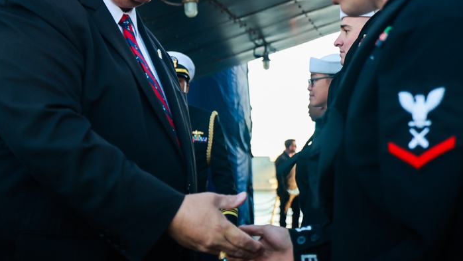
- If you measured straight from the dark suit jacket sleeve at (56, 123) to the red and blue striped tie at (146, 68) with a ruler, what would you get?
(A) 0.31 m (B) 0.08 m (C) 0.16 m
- A
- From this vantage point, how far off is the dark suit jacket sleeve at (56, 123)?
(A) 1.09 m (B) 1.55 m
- B
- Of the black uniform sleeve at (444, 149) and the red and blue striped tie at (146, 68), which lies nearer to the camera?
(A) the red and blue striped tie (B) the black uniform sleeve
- B
